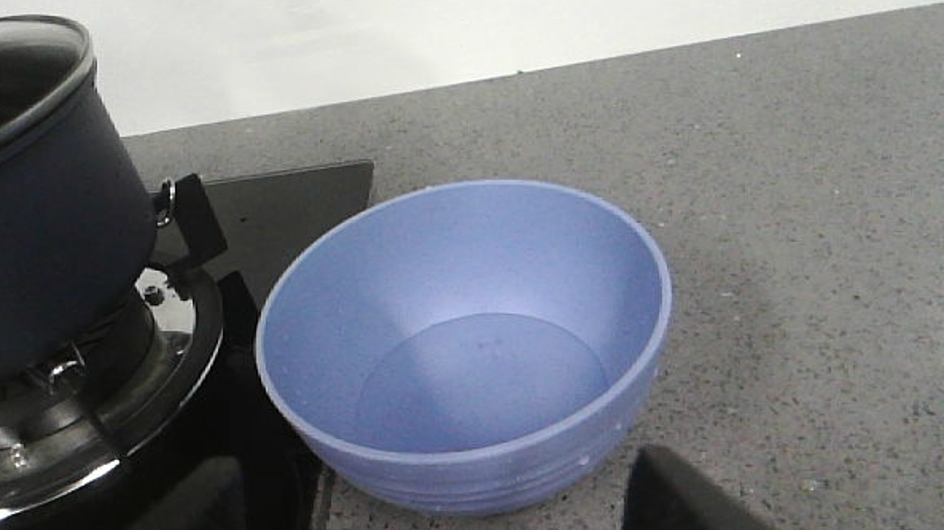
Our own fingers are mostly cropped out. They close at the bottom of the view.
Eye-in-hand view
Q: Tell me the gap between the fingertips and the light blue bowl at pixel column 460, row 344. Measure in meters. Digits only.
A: 0.232
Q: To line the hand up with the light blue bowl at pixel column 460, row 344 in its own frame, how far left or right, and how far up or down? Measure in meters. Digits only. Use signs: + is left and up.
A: -0.012, -0.072
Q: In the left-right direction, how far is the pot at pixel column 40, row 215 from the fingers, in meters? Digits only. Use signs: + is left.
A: 0.141
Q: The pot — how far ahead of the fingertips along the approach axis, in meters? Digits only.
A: 0.177
